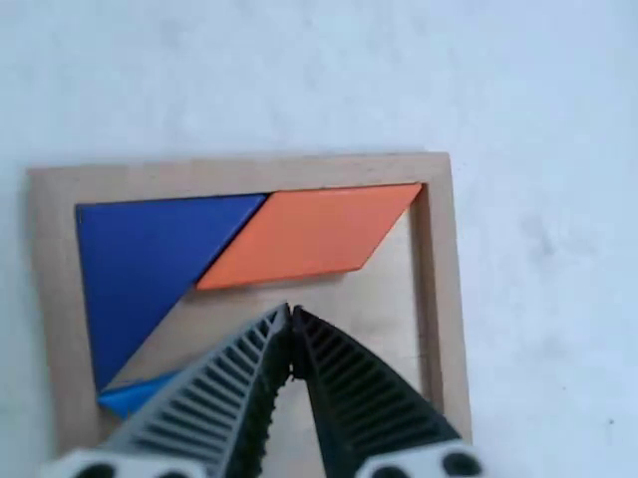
Operator: the camera and the spot at (19, 144) less than 0.088 m apart?
Robot: No.
Operator: Report the point-to-point distance between the spot at (19, 144) and the square wooden tray @ (240, 169).
Robot: Looks like 0.059 m.
Operator: Find the real distance, not the image one, between the spot at (174, 245) and the large blue triangle @ (141, 259).
Robot: About 0.009 m.
Operator: Estimate the distance that separates the orange parallelogram @ (310, 234) and the spot at (268, 458).
Robot: 0.070 m or so.
Operator: What depth does the camera see the large blue triangle @ (141, 259) at?
Robot: Approximately 0.120 m.
